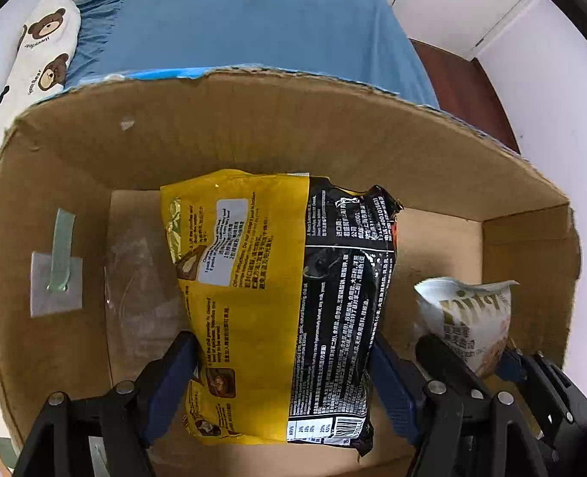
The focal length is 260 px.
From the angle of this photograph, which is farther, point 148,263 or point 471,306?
point 148,263

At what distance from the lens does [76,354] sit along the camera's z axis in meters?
0.097

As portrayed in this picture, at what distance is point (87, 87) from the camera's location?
6.3cm

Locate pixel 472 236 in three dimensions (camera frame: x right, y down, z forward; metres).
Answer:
(0.167, -0.006, 0.206)

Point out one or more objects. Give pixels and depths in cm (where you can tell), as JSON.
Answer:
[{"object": "bear-print pillow", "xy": [38, 58]}, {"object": "cookie packet", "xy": [470, 319], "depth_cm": 9.7}, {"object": "blue sheet", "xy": [256, 28]}, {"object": "open cardboard box", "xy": [235, 131], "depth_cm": 10.7}]

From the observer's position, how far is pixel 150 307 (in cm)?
14.3

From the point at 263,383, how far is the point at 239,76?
11.6 cm

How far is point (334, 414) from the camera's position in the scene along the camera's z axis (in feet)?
0.319

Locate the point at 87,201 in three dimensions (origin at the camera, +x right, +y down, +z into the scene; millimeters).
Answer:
(-116, -25, 116)

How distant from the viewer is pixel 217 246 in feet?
0.335

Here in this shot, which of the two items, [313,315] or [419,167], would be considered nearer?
[313,315]

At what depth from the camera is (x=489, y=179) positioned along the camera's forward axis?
0.132 metres

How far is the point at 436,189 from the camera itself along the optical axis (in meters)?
0.157

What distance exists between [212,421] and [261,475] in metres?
0.096

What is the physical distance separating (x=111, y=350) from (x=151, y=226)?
8.9cm

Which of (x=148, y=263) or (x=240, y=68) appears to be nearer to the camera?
(x=240, y=68)

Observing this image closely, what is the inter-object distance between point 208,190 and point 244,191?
1.7cm

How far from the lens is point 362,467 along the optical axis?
155 millimetres
